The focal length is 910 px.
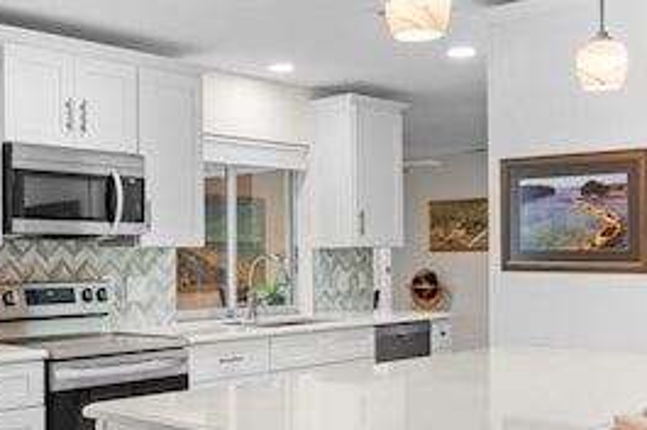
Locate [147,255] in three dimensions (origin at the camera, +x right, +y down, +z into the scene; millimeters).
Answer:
(-988, 226, 5029)

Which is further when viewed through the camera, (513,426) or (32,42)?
(32,42)

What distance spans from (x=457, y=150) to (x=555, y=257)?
5.94m

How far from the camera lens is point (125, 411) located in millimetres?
2113

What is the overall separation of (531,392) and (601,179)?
151 centimetres

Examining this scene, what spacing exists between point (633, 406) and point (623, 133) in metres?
1.69

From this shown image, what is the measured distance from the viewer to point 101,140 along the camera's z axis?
4.36 meters

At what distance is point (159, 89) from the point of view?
4.66 metres

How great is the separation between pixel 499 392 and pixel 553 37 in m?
1.97

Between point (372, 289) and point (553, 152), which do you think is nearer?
point (553, 152)

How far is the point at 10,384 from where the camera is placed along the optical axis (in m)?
3.53

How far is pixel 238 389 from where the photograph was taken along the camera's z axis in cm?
246

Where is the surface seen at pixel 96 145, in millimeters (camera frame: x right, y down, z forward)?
(-1097, -335, 4331)

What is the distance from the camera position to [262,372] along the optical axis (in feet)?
15.1

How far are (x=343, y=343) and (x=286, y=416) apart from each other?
3098 mm

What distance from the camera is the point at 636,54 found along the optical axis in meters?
3.69

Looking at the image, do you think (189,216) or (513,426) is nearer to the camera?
(513,426)

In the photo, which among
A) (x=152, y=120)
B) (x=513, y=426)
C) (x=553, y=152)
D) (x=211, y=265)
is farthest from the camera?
(x=211, y=265)

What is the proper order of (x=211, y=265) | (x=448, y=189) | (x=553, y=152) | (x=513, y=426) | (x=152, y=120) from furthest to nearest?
(x=448, y=189) > (x=211, y=265) > (x=152, y=120) > (x=553, y=152) > (x=513, y=426)

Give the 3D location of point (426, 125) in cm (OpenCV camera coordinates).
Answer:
(85, -75, 790)

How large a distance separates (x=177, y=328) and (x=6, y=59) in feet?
5.44

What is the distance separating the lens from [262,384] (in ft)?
8.41

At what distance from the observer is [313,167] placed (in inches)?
235
